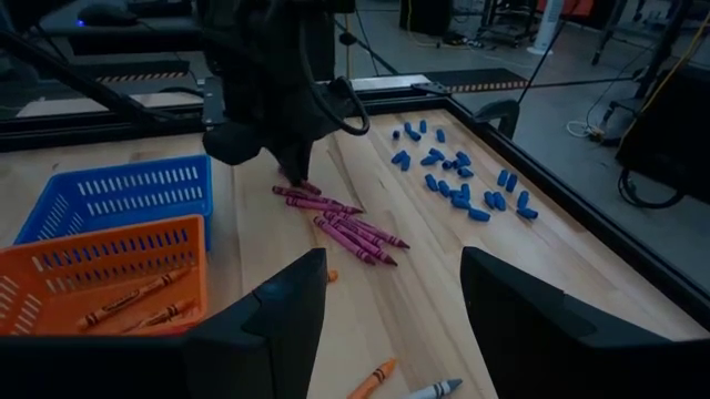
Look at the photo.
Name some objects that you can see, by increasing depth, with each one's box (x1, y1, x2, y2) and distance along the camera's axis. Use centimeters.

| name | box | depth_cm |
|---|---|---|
| orange crayon | [77, 267, 190, 330] | 29.0 |
| small orange object | [122, 298, 195, 334] | 29.9 |
| orange plastic basket | [0, 215, 207, 336] | 30.2 |
| purple crayon | [338, 229, 398, 266] | 37.1 |
| purple crayon | [314, 216, 376, 265] | 37.1 |
| blue plastic basket | [14, 155, 213, 250] | 37.3 |
| purple crayon | [324, 212, 386, 247] | 40.9 |
| blue pencil cap eraser | [468, 207, 490, 222] | 42.4 |

